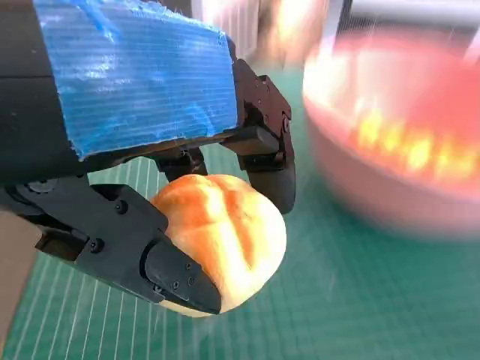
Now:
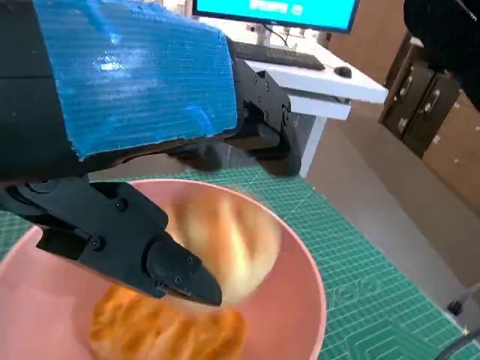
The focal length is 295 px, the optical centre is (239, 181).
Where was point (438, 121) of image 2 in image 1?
out of view
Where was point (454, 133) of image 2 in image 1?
out of view
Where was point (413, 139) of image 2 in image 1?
out of view
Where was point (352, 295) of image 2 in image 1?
out of view
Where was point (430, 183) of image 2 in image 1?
out of view
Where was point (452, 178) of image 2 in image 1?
out of view
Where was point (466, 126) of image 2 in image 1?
out of view
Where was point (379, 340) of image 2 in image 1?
out of view
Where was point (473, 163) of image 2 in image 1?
out of view
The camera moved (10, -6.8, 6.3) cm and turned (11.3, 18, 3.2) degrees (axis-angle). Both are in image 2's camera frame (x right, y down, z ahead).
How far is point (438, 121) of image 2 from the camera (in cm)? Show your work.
Match in image 1: out of view, so can't triangulate
Depth ≈ 230.2 cm
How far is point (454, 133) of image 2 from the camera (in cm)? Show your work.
Match in image 1: out of view, so can't triangulate
Depth ≈ 213.2 cm
